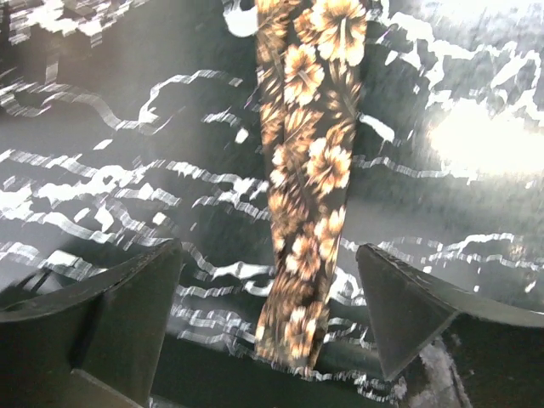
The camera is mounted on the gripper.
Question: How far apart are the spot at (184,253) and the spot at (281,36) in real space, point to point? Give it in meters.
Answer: 0.159

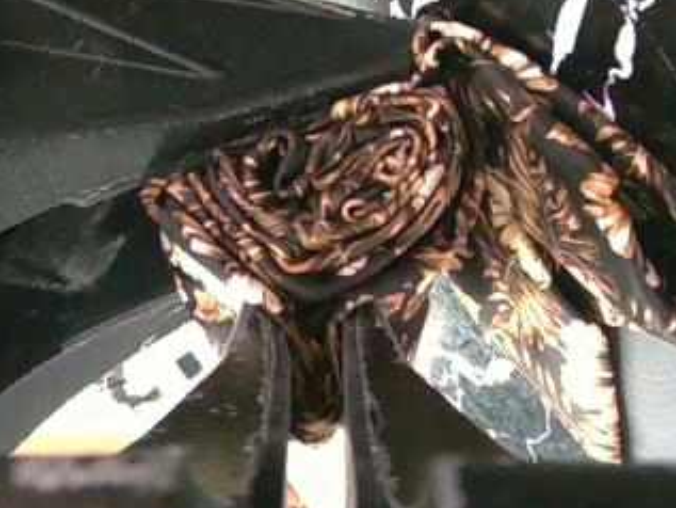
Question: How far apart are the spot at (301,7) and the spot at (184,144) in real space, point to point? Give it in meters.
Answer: 0.035

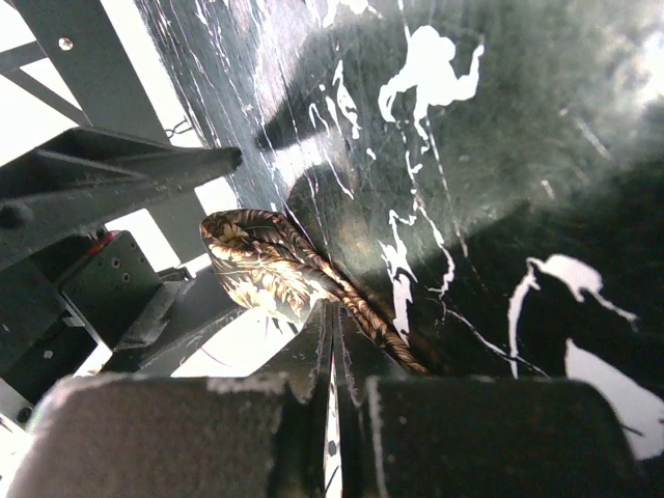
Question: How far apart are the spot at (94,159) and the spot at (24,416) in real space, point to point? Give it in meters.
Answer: 0.107

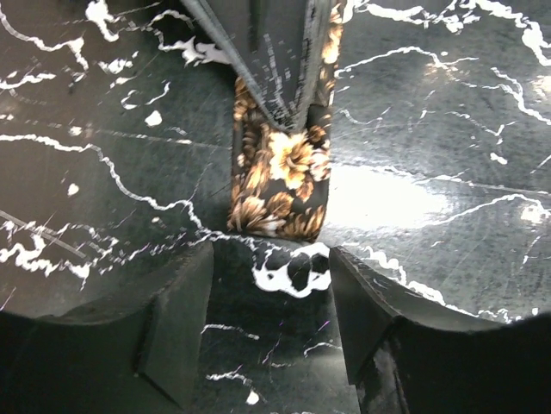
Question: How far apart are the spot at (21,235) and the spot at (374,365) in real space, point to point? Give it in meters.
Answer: 0.157

